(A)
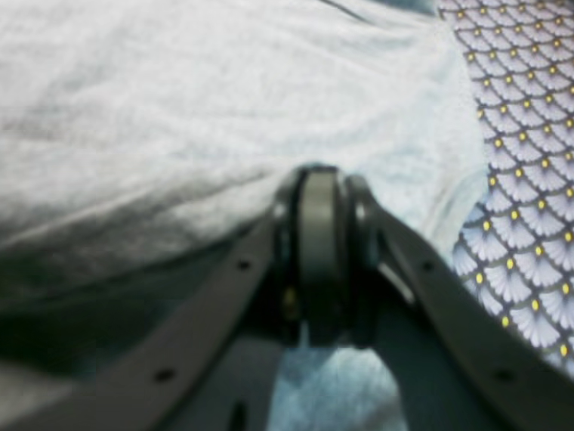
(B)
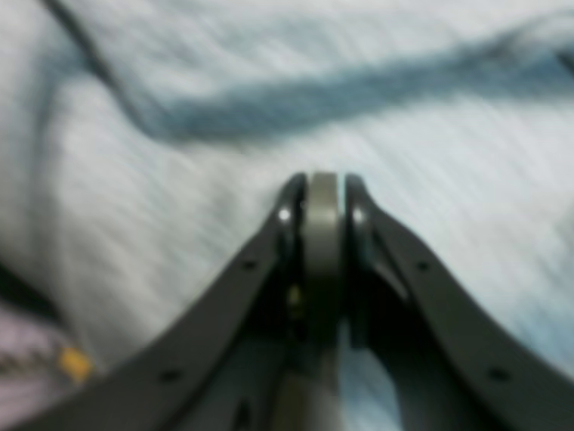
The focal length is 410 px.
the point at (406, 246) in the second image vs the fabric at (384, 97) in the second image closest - The point at (406, 246) in the second image
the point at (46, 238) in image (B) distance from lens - 4 in
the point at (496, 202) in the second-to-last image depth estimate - 10 in
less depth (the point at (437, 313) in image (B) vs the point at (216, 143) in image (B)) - The point at (437, 313) in image (B)
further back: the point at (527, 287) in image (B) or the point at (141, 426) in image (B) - The point at (527, 287) in image (B)
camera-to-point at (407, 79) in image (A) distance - 12 in
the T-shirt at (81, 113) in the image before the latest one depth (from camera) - 9 in
